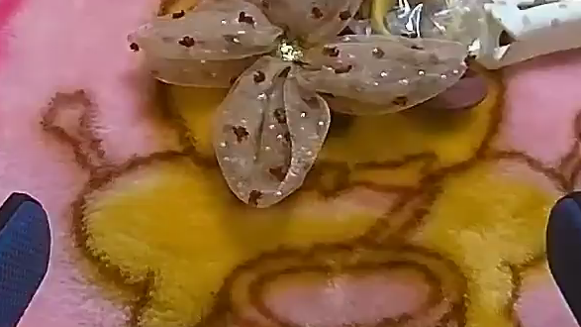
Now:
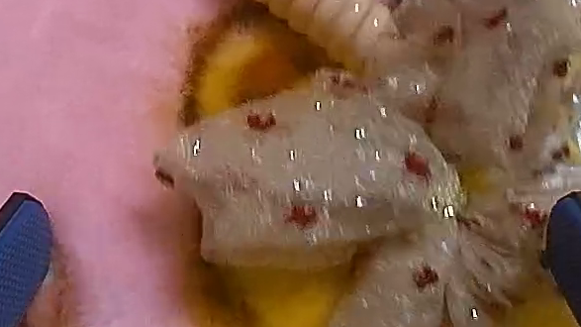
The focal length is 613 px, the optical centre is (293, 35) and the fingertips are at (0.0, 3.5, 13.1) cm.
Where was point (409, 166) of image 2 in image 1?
[241, 18]
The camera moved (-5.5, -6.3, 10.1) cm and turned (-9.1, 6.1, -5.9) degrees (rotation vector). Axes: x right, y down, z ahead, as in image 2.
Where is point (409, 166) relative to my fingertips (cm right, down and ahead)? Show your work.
Same point in image 1: (241, 18)
Lens distortion: small
With the camera's turn undone = (241, 18) rotated by (9.1, -6.1, 5.9) degrees = (180, -91)
Parallax in y = -91 - 166 = -257 px
Pixels from centre = -91 - 35 = -126 px
Depth = (focal length * move down - pixels from centre * move ahead) / parallax = (613 * (-6.3) - (-126) * 10.1) / (-257) = (-3861.9 - (-1272.6)) / (-257) = -2589.3 / (-257) = 10.1 cm
Right of the camera = (x - centre x) * depth / focal length = (409 - 293) * 10.1 / 613 = 1.9 cm
Down from the camera = (y - centre y) * depth / focal length = (166 - 35) * 10.1 / 613 = 2.2 cm
From the fingertips = (right, down, depth) - fingertips = (1.9, 2.2, 10.1) - (0.0, 3.5, 13.1) = (1.9, -1.3, -3.0) cm
Between the fingers? no
